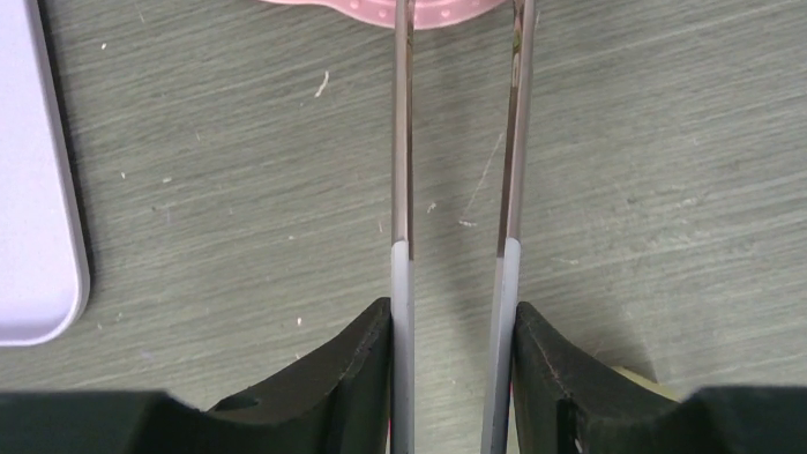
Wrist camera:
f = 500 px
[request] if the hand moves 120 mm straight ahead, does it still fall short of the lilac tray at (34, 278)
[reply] no
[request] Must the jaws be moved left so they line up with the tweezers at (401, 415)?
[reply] yes
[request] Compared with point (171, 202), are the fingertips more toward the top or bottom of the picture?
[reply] bottom
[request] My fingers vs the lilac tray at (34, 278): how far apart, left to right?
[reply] left by 209 mm
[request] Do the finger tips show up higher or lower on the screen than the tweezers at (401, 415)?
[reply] higher
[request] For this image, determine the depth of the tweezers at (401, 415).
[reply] roughly 129 mm
